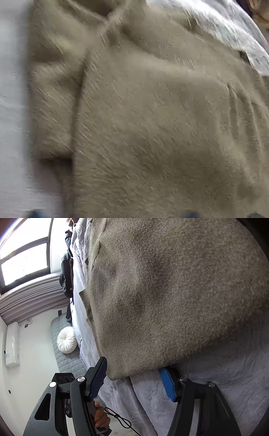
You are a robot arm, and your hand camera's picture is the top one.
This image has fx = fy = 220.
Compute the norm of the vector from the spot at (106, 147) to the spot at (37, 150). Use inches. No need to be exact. Best guess: 2 inches.
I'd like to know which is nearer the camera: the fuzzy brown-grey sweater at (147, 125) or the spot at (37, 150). The spot at (37, 150).
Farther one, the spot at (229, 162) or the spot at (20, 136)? The spot at (229, 162) is deeper.
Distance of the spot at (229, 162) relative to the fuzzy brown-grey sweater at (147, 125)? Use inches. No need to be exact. My estimate is 5 inches.
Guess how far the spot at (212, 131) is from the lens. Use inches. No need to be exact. It's 9 inches away.
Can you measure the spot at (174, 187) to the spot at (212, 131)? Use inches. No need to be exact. Close to 4 inches.
